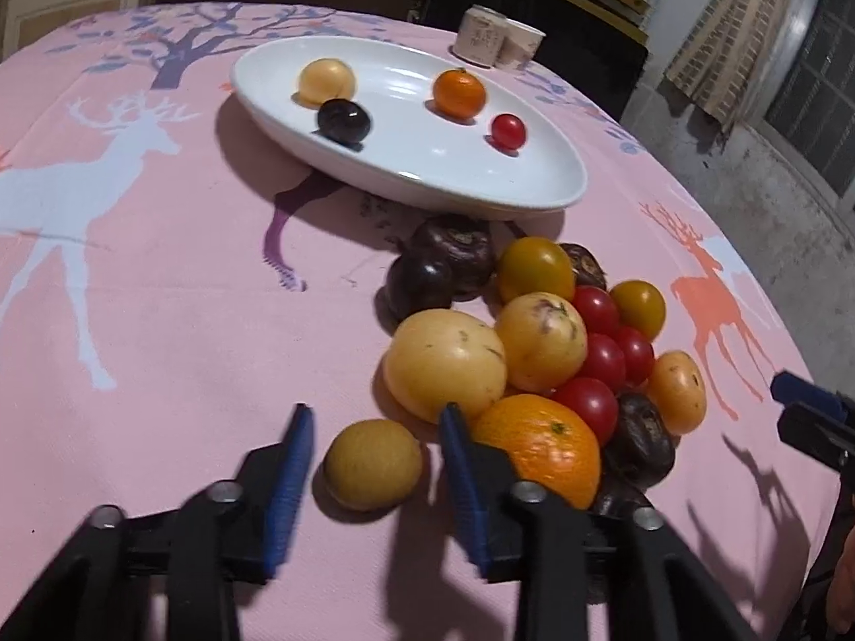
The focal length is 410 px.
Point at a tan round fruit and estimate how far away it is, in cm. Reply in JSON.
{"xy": [442, 356], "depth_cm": 12.6}
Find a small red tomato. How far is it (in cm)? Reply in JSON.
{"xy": [588, 398], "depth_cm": 13.4}
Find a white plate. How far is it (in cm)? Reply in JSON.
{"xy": [416, 156], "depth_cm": 24.5}
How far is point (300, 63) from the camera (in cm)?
28.0
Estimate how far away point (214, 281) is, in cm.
15.6
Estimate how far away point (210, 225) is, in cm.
17.5
